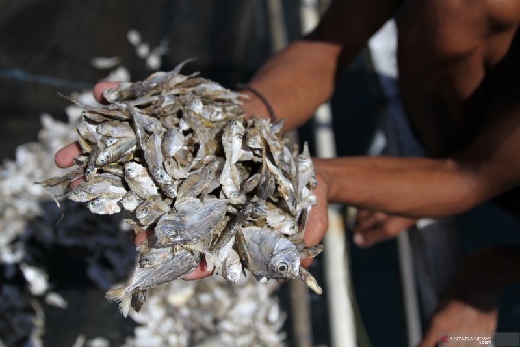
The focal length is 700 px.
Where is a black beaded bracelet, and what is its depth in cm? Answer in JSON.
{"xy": [261, 98], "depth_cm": 69.4}
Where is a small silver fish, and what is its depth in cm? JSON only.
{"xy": [155, 277], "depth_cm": 53.3}
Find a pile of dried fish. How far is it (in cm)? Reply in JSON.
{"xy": [193, 181], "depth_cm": 54.8}
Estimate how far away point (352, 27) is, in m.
0.758
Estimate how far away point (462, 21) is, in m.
0.645
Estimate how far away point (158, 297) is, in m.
0.942
